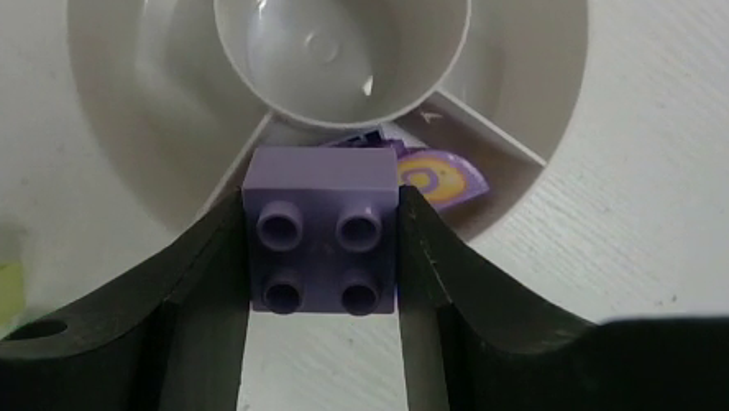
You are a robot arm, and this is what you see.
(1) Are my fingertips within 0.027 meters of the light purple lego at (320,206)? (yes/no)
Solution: yes
